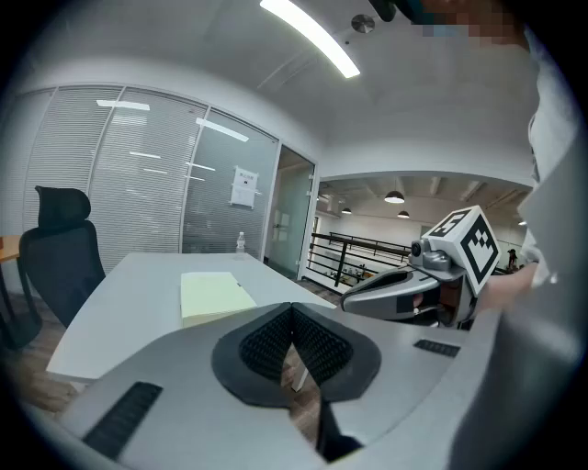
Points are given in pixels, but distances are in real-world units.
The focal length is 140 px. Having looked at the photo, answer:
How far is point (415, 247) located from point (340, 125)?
335.5 cm

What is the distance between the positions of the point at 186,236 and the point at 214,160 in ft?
3.058

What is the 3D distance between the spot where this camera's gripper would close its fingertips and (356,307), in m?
0.055

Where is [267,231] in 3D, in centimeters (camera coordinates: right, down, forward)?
(-38.2, -5.7, 213.1)

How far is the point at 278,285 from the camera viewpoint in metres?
0.738

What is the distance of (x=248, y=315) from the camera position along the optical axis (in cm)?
8.5

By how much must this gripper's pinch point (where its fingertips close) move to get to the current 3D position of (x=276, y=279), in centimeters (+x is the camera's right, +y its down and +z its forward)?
(-10.7, 21.6, 70.7)

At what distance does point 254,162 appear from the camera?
1.717 m

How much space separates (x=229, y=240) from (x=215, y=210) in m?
0.419

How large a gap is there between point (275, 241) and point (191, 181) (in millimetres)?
1552

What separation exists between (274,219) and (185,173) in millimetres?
1435

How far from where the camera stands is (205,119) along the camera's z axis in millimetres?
1176

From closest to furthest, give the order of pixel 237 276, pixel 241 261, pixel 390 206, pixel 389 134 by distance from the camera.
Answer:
pixel 237 276 < pixel 241 261 < pixel 389 134 < pixel 390 206

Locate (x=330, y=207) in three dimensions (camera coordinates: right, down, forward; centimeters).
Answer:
(120.5, -90.7, 426.7)

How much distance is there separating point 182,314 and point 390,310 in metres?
0.472

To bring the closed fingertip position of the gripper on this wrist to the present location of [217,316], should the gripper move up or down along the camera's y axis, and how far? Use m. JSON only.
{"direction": "down", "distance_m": 0.192}

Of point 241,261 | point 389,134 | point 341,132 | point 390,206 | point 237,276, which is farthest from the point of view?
point 390,206

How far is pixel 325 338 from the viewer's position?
6.9cm

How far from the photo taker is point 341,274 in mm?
2493

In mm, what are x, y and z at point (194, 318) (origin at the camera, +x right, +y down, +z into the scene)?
(-280, 237, 312)

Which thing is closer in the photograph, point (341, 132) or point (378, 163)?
point (378, 163)

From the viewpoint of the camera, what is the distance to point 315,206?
8.734ft

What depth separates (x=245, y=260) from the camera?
1.100 m

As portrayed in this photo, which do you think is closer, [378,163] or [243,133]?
[243,133]

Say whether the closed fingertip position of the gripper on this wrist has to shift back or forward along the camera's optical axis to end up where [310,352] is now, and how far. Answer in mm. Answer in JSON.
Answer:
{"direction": "back", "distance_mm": 32}

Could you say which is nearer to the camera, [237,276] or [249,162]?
[237,276]

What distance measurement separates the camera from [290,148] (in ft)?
6.810
